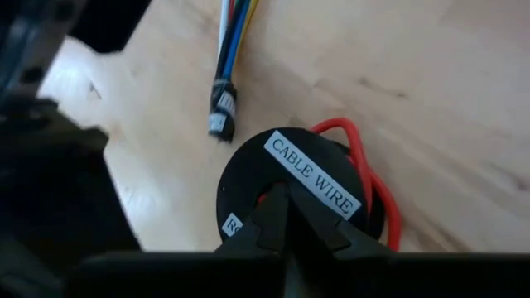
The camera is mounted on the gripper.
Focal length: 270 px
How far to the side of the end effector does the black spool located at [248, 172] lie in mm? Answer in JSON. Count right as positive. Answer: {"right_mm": -16}
